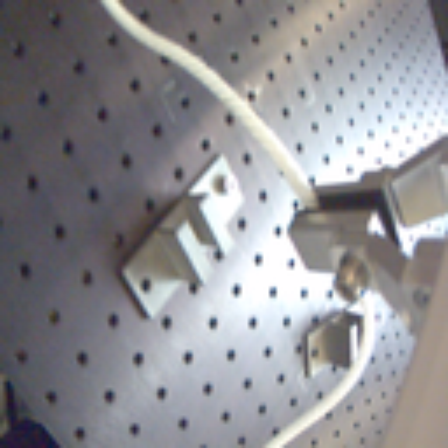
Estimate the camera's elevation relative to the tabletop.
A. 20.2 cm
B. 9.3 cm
A. 20.2 cm
